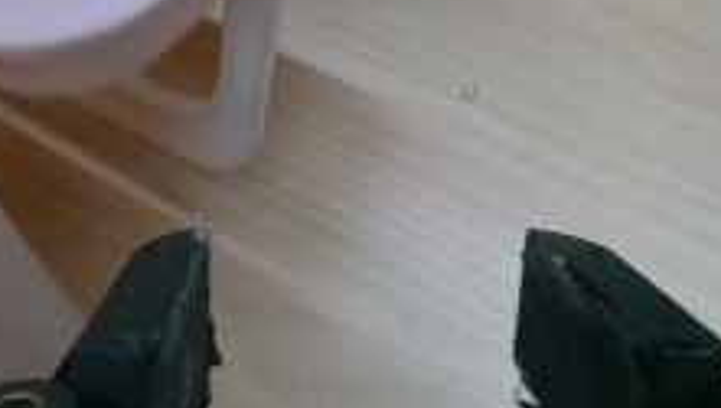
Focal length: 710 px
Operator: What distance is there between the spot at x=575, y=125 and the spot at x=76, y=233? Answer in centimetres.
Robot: 17.8 cm
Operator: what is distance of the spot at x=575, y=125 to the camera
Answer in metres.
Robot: 0.261 m
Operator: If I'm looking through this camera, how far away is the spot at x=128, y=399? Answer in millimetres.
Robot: 69 mm
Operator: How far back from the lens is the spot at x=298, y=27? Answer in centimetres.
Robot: 28.2 cm
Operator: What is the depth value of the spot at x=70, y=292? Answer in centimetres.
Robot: 22.0 cm
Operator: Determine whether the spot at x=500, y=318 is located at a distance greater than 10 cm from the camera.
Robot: yes
